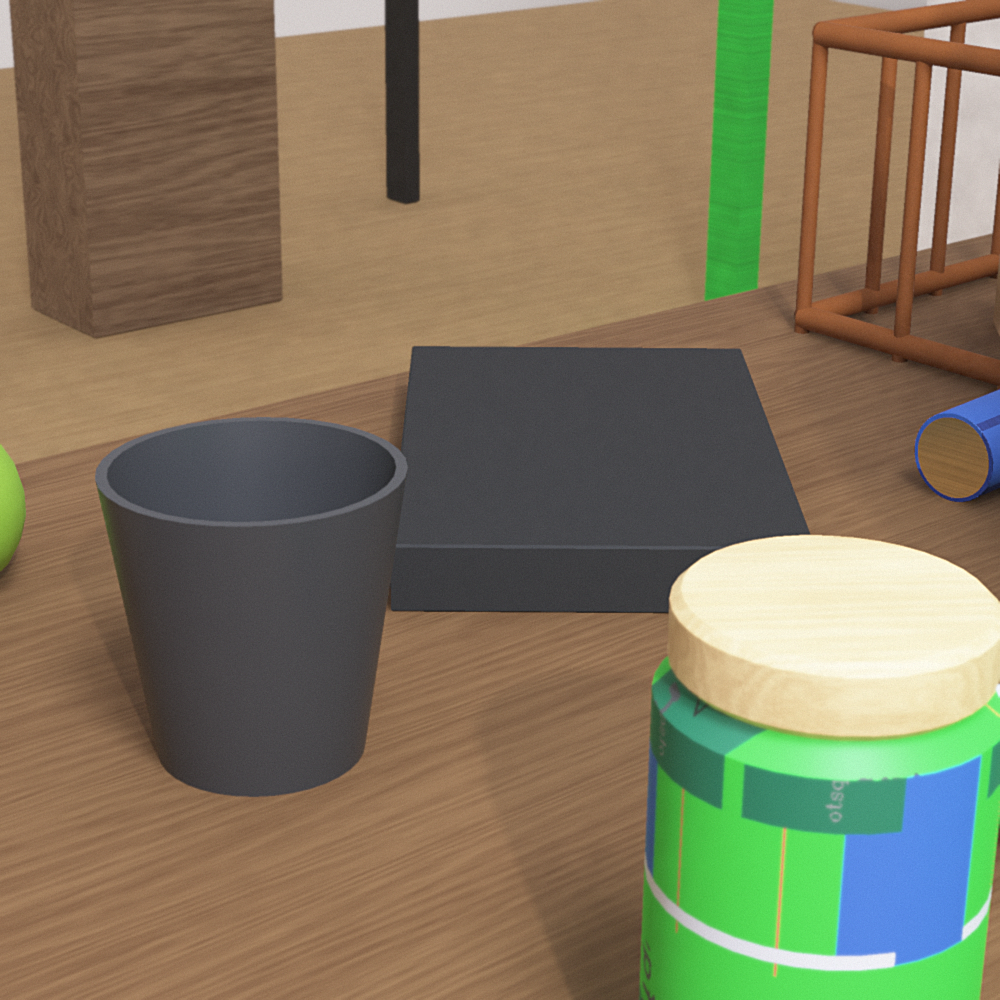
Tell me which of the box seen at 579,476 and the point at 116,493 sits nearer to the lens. point at 116,493
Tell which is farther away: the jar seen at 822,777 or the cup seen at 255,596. cup
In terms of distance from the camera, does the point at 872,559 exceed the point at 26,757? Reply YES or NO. NO
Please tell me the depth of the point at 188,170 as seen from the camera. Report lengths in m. 3.126
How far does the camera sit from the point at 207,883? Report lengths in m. 0.516
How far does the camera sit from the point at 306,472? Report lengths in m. 0.589
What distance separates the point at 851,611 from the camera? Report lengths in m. 0.376
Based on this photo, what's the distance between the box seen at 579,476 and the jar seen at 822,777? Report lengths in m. 0.360
